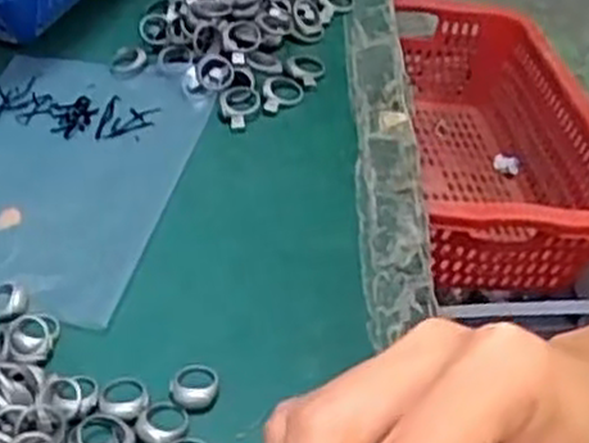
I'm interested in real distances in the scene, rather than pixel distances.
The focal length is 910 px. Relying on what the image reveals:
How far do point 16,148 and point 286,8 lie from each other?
19.9 cm

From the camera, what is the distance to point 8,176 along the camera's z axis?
0.50m

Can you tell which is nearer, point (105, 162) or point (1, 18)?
point (105, 162)

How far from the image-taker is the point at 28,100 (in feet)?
1.83

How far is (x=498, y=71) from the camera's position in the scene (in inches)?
51.71

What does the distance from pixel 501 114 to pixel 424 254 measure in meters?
0.87

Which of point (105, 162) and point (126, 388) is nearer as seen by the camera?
point (126, 388)

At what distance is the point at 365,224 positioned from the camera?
0.47 meters

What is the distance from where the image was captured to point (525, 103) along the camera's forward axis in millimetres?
1238

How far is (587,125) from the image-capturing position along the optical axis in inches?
42.98

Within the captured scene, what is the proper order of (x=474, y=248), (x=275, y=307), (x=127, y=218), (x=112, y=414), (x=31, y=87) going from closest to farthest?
(x=112, y=414)
(x=275, y=307)
(x=127, y=218)
(x=31, y=87)
(x=474, y=248)

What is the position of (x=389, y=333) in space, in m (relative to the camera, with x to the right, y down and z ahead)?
(0.042, 0.050, 0.425)

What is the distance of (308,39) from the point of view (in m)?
0.58

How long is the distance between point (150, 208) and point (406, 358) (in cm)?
27.5

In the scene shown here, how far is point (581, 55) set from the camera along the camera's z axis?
1.79 metres

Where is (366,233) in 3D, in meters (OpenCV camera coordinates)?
(0.036, 0.005, 0.469)

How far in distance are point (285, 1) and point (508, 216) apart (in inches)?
16.19

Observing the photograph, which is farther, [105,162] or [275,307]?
[105,162]

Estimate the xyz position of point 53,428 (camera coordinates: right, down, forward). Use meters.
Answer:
(-0.104, 0.089, 0.387)

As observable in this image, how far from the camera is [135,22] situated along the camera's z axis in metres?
0.59

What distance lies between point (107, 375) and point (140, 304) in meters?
0.04

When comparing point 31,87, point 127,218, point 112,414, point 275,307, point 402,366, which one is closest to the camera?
point 402,366

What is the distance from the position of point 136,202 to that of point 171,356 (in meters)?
0.11
